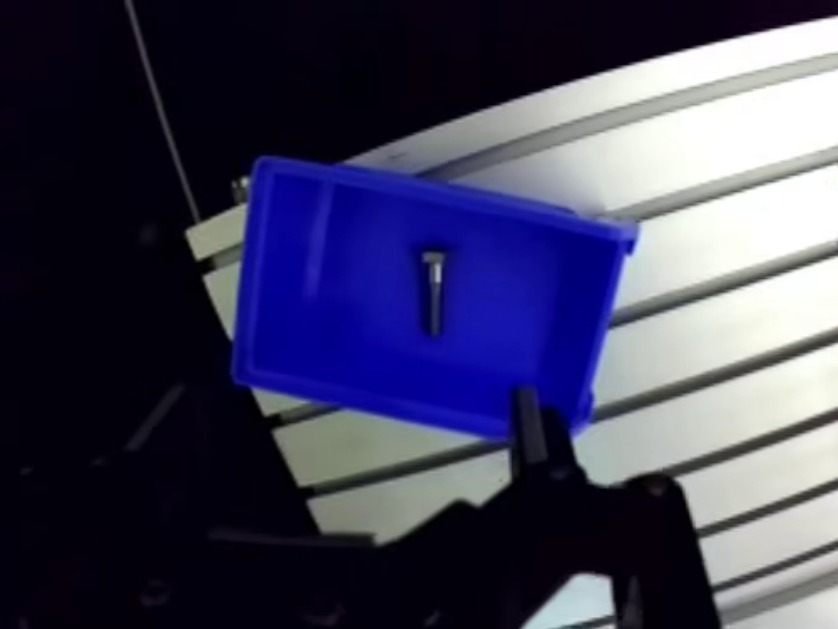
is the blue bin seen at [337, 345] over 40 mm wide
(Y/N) Y
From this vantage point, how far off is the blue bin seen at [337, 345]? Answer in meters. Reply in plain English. The blue bin seen at [337, 345] lies at roughly 0.332 m from the camera.
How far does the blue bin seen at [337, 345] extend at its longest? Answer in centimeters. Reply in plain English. The estimated length of the blue bin seen at [337, 345] is 17.0 cm.
